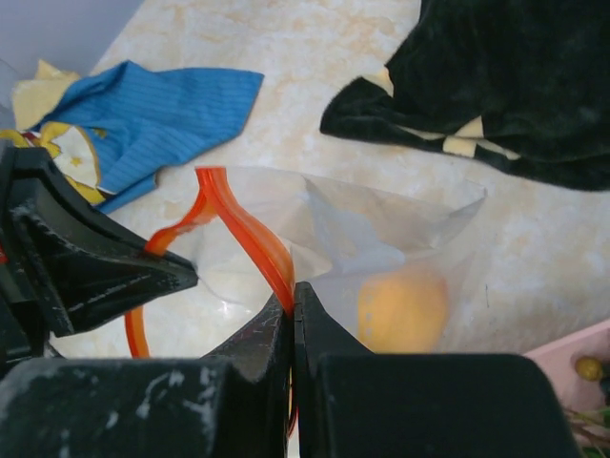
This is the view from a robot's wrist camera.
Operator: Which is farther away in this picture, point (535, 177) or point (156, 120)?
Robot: point (156, 120)
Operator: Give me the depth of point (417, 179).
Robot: 44.7 centimeters
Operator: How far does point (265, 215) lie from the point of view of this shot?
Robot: 47.0 centimeters
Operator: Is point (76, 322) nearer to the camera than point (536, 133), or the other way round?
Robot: point (76, 322)
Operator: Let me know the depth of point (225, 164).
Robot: 52.5 centimeters
